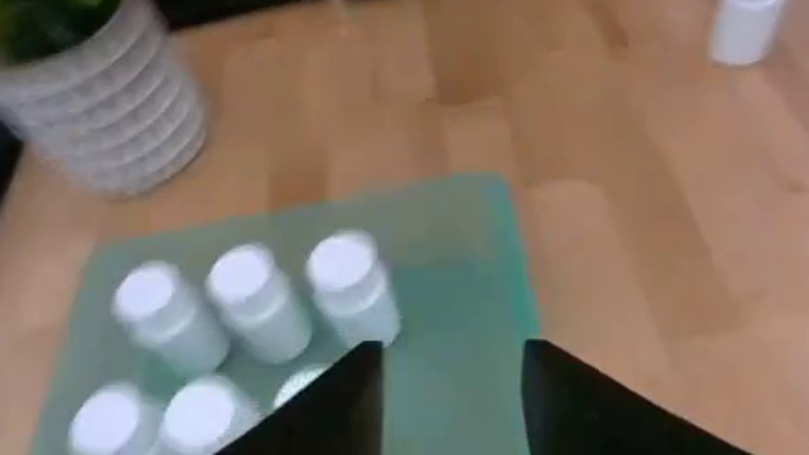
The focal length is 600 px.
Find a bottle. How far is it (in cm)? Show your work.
Pixel: (345, 268)
Edge pixels: (315, 302), (389, 281)
Size in pixels = sqrt((389 - 315)^2 + (302 - 281)^2) = 77 px
Real size ≈ 4.1 cm
Depth = focal length * real size / size in pixels = 600 * 4.1 / 77 = 31.9 cm
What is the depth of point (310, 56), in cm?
54.6
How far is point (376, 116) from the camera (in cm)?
48.1
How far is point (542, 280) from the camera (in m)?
0.363
